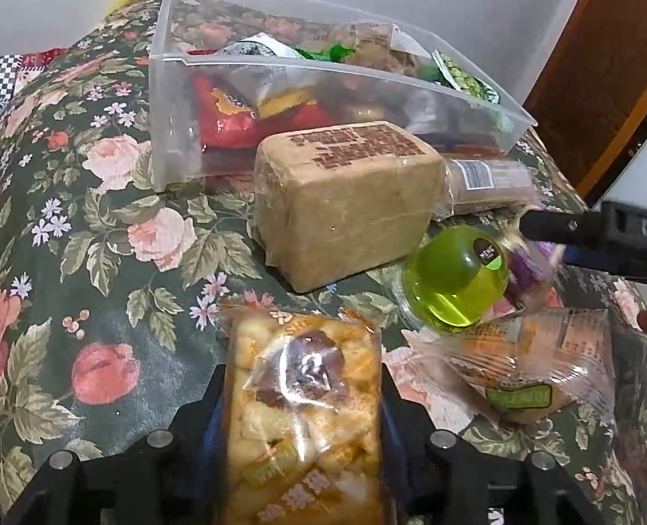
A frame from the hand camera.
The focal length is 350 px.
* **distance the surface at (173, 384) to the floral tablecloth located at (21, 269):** 9 cm.
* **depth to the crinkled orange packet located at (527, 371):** 11 cm.
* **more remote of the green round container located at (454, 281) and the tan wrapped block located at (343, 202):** The green round container.
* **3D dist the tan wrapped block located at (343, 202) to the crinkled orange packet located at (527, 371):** 9 cm.
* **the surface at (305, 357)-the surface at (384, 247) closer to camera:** The surface at (305, 357).
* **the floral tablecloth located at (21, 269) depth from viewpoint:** 12 cm.
